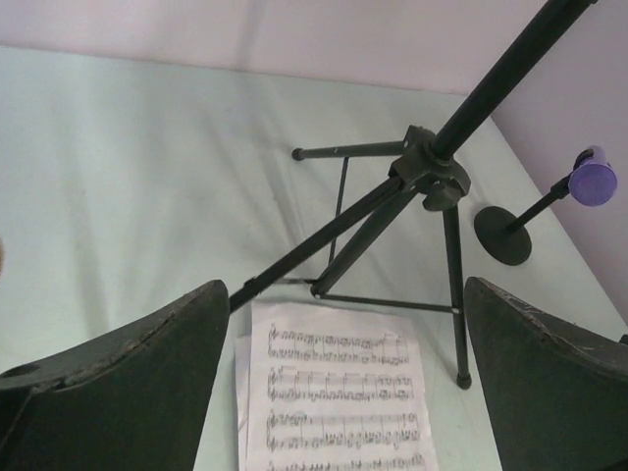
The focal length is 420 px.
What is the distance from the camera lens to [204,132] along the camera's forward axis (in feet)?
1.906

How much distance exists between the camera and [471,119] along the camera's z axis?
0.276 m

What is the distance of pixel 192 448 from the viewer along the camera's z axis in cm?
12.0

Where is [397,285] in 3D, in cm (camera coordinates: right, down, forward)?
(11.5, 6.7, 56.5)

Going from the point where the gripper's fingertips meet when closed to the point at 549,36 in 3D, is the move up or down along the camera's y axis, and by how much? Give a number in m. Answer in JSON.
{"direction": "up", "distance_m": 0.130}

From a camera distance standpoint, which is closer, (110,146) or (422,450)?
(422,450)

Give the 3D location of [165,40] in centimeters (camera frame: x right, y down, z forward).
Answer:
(-20.4, -26.9, 59.9)

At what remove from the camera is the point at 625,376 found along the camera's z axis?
6.1cm

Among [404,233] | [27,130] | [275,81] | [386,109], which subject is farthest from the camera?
[386,109]

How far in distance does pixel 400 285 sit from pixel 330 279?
5.71 inches

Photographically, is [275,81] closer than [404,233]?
No

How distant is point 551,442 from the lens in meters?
0.082

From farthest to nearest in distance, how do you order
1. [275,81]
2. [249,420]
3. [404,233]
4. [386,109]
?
1. [386,109]
2. [275,81]
3. [404,233]
4. [249,420]

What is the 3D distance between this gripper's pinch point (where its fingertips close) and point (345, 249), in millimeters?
275

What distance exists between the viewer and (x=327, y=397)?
444mm

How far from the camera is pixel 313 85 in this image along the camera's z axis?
2.377ft

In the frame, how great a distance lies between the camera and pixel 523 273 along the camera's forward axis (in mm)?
673

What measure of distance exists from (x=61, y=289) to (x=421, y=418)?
1.299ft

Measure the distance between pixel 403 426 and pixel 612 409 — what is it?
44.1 cm

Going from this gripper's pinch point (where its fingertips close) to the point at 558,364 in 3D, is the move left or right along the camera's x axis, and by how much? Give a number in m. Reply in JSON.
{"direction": "right", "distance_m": 0.037}

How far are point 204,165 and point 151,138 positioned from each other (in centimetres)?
7.1

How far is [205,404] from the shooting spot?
130 millimetres

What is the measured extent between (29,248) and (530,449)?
0.462m

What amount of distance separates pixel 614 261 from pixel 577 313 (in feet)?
0.569

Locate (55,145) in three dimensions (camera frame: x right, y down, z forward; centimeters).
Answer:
(-28.6, -10.0, 49.2)

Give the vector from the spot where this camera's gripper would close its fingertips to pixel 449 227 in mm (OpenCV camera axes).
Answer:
(106, -25, 203)

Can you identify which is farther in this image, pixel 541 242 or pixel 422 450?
pixel 541 242
